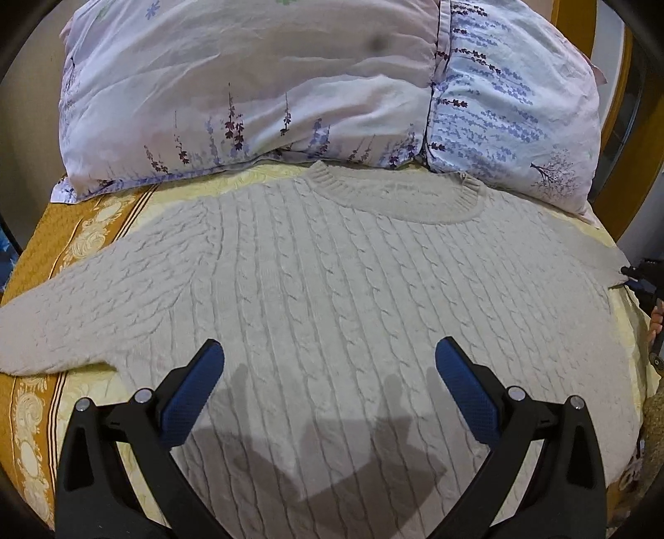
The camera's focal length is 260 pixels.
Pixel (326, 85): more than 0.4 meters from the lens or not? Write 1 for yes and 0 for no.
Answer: 0
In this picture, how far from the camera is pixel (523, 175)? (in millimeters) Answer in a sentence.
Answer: From where the picture was taken, pixel (523, 175) is about 264 millimeters away.
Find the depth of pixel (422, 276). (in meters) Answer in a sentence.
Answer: The distance from the camera to pixel (422, 276) is 0.19 meters.
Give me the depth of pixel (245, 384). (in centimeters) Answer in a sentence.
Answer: The range from the camera to pixel (245, 384) is 13 centimeters.
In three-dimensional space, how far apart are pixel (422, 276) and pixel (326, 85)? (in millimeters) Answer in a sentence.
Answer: Taking depth into account, pixel (422, 276) and pixel (326, 85) are 212 millimeters apart.
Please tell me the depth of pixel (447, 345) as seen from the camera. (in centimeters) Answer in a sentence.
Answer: Looking through the camera, pixel (447, 345) is about 10 centimeters away.
